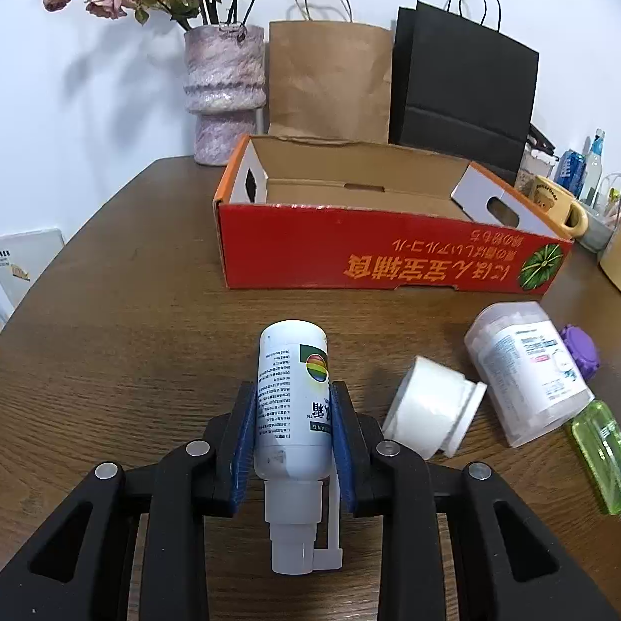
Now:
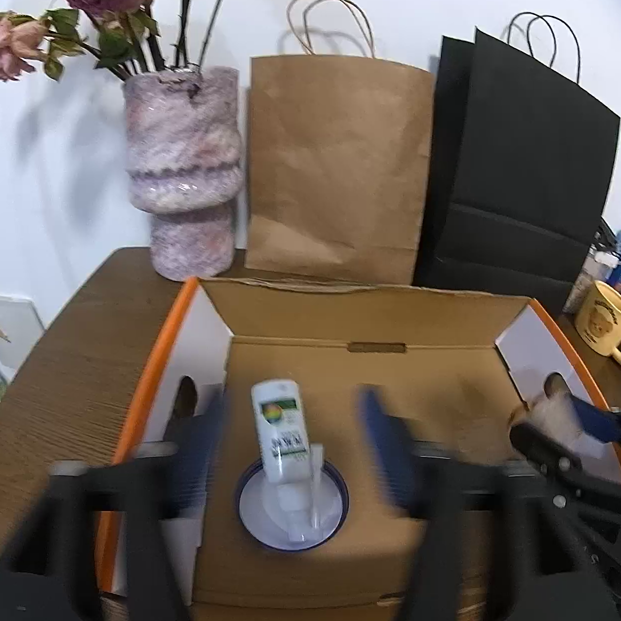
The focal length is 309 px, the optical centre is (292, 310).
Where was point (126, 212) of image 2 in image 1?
[165, 131]
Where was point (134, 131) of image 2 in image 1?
[198, 60]
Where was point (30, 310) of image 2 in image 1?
[57, 237]
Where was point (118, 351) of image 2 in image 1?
[182, 195]
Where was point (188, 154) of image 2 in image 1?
[235, 75]
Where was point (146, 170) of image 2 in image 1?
[206, 84]
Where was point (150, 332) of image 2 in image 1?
[205, 186]
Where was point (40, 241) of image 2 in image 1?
[78, 166]
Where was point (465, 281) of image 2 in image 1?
hidden
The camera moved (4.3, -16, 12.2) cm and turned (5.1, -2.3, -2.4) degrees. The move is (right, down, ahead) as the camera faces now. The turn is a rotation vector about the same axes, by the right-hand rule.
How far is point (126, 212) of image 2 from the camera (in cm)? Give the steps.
Same point in image 1: (165, 131)
Lens distortion: too large to triangulate
Estimated depth: about 40.2 cm
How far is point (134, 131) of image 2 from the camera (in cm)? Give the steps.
Same point in image 1: (198, 60)
Lens distortion: too large to triangulate
Estimated depth: about 22.8 cm
